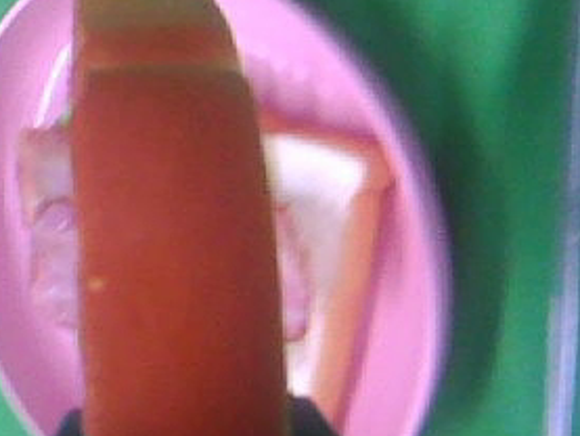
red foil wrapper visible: No
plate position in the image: (413, 307)
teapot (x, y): No teapot in this image
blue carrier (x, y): No blue carrier visible
